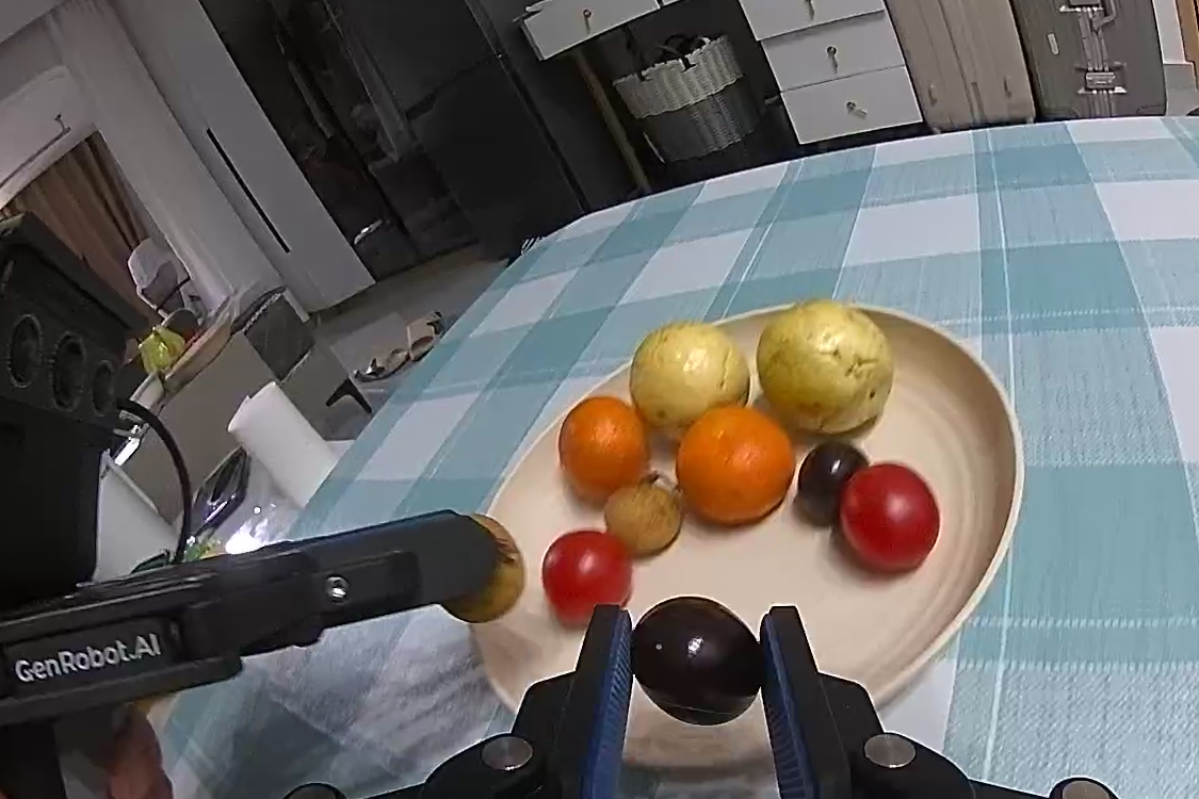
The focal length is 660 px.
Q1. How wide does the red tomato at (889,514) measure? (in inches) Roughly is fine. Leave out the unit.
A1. 1

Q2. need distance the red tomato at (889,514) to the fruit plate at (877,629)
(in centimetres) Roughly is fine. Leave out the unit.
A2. 3

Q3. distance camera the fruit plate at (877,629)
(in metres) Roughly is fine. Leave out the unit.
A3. 0.18

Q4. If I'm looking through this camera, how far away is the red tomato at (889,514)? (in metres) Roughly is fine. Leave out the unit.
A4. 0.18

